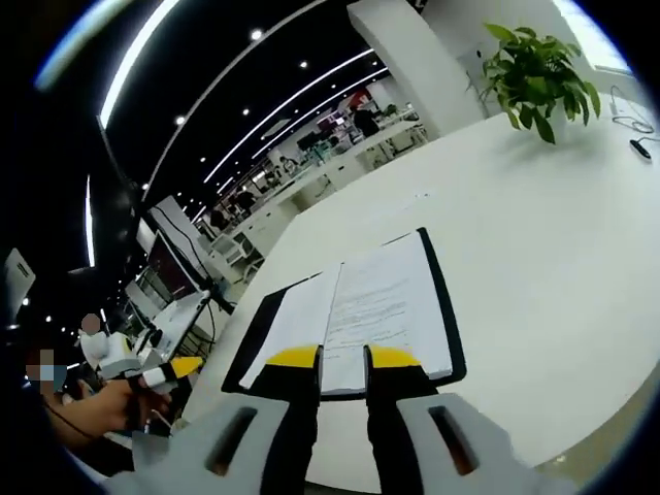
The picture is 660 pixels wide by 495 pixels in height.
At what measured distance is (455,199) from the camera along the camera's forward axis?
0.437 metres

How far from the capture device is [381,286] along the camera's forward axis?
360 mm

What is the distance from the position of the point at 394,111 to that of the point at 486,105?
2.819m

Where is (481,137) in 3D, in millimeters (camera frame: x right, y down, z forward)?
(559, -452, 630)

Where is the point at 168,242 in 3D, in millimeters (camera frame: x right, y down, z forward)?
(-498, -30, 497)

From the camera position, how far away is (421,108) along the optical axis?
216.2 cm

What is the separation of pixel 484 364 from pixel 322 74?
5568mm

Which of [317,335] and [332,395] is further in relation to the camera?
[317,335]

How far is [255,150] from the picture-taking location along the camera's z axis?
18.236 ft

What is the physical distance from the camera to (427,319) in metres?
0.254

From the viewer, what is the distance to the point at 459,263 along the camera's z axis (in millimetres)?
301

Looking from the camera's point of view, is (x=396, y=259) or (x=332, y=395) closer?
(x=332, y=395)

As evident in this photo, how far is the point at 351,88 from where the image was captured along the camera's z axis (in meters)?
5.162

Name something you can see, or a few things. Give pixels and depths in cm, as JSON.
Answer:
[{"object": "folder", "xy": [384, 299], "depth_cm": 33.1}]

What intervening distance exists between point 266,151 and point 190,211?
2.815m

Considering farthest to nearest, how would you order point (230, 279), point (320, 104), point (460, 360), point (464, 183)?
point (320, 104) > point (230, 279) > point (464, 183) > point (460, 360)

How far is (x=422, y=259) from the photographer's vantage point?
0.350 meters

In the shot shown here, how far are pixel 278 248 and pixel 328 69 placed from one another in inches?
196.64
